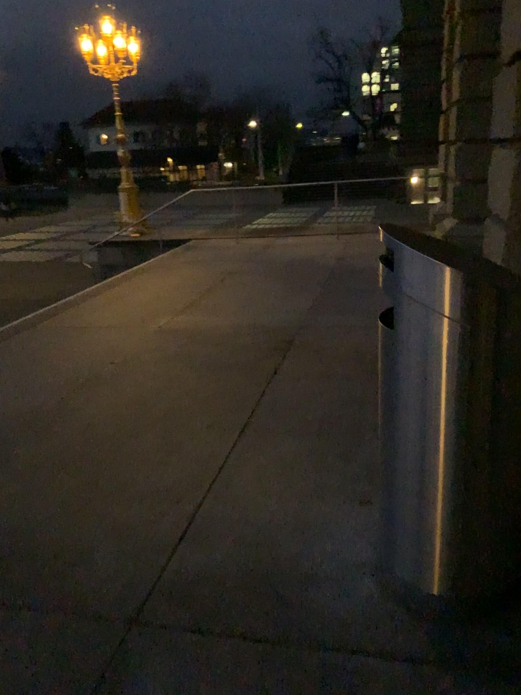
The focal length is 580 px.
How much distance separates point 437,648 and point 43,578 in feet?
4.82

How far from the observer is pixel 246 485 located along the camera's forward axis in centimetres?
278

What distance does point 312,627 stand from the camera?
1930 millimetres

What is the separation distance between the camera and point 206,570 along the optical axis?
2.23 metres

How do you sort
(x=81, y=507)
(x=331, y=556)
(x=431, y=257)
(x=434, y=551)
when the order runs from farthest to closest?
(x=81, y=507), (x=331, y=556), (x=434, y=551), (x=431, y=257)

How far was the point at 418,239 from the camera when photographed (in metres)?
1.72

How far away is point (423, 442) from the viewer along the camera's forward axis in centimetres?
178

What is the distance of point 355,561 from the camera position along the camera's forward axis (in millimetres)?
2221

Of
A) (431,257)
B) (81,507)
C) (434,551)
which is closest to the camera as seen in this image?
(431,257)

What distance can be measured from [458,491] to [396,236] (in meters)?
0.81

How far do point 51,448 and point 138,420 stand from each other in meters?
0.53

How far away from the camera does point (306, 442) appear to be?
3156 millimetres

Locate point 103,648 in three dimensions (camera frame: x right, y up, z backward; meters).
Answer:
(-0.51, -1.02, -1.90)

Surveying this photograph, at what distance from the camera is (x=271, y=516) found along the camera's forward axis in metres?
2.54

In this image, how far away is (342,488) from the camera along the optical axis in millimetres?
2705

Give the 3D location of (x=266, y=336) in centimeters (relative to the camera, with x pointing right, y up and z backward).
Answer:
(6, 3, -496)

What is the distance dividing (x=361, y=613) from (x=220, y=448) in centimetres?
136

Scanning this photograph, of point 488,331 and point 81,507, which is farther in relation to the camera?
point 81,507

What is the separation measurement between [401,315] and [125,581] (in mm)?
1446

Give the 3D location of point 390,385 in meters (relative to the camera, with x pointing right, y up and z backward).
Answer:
(0.42, -0.14, -1.84)

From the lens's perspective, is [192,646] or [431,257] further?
[192,646]

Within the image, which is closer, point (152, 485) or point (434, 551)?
point (434, 551)

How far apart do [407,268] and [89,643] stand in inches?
62.8
